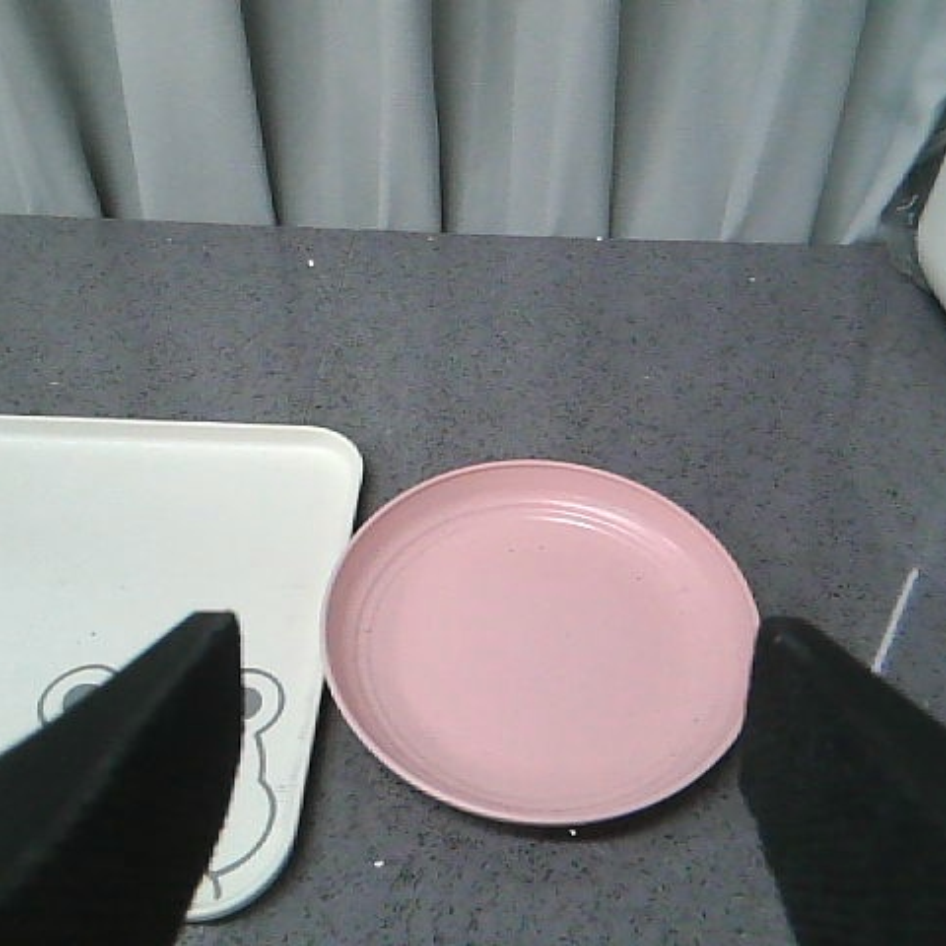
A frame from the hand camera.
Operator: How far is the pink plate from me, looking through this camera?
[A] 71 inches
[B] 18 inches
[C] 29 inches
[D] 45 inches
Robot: B
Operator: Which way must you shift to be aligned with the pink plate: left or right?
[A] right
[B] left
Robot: A
